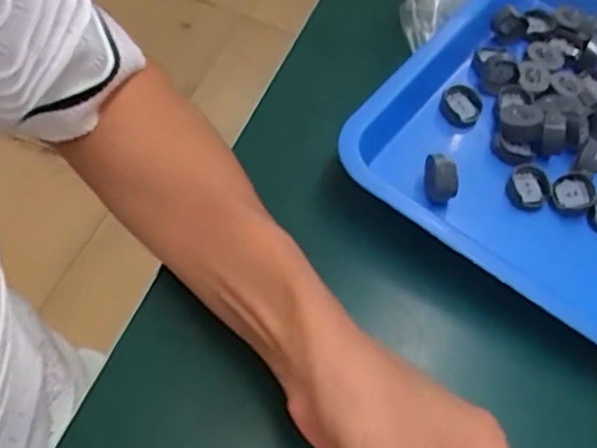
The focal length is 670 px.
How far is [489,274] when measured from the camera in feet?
1.168

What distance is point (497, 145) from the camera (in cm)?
42.6

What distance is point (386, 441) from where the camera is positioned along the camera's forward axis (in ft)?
0.836

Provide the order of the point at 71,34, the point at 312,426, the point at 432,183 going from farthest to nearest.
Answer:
1. the point at 432,183
2. the point at 71,34
3. the point at 312,426

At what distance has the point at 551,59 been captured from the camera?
46.2 cm

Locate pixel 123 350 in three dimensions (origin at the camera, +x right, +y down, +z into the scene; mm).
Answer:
(-87, 64, 362)

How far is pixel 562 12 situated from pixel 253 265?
1.076ft

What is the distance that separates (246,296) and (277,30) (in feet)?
4.035

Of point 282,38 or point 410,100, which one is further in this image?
point 282,38

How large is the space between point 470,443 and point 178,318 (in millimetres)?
164

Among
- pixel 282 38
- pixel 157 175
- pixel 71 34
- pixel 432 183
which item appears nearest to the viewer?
pixel 71 34

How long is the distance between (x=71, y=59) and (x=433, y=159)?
198mm

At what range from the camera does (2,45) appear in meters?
0.294

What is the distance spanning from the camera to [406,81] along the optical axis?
441 millimetres

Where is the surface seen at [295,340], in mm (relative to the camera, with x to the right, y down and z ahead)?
(-1, 49, 290)

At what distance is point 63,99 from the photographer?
0.347 meters

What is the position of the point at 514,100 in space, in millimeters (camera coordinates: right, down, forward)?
(148, -85, 438)

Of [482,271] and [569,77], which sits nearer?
[482,271]

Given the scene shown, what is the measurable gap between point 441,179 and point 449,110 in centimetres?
6.8

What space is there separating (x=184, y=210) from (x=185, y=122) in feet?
0.164

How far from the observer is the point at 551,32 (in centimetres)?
47.8

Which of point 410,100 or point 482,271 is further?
point 410,100

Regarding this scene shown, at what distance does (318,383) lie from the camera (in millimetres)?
274
